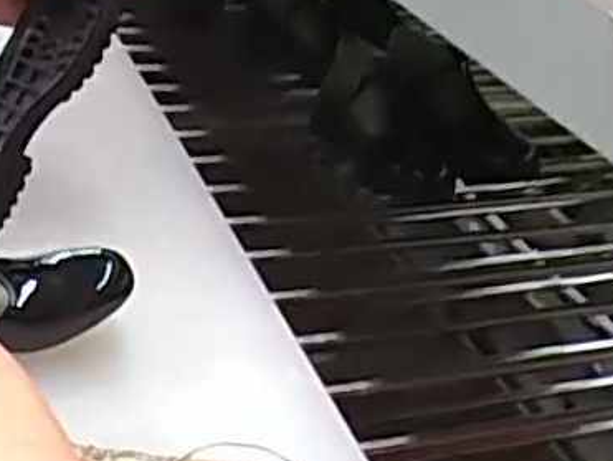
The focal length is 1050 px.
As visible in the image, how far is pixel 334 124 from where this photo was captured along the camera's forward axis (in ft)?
3.935

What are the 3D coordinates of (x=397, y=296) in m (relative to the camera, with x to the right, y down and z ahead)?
(0.075, 0.055, 0.874)

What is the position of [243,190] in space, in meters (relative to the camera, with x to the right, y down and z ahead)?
(-0.058, -0.037, 0.975)

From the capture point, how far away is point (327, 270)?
898 millimetres

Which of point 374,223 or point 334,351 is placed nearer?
point 334,351

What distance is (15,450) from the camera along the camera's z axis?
0.283 meters

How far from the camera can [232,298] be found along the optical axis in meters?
0.811

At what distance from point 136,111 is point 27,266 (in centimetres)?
38.9

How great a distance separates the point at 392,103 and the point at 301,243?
0.196 meters

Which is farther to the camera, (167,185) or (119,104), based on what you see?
(119,104)

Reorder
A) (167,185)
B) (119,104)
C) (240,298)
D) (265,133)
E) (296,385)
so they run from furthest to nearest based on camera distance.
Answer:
1. (265,133)
2. (119,104)
3. (167,185)
4. (240,298)
5. (296,385)

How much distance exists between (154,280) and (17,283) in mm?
181

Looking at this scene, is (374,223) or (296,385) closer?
(296,385)

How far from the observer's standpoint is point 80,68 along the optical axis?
0.750 m

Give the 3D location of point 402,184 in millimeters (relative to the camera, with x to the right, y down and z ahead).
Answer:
(97, -47, 1079)

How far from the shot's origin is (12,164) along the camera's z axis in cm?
75.3

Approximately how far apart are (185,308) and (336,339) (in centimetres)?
12.3

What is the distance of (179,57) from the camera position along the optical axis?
1.170 meters

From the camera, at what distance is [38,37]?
2.498ft

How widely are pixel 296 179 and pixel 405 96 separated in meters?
0.162

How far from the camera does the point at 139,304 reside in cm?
73.3

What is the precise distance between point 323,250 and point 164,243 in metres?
0.148

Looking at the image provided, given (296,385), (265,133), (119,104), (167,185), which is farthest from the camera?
(265,133)
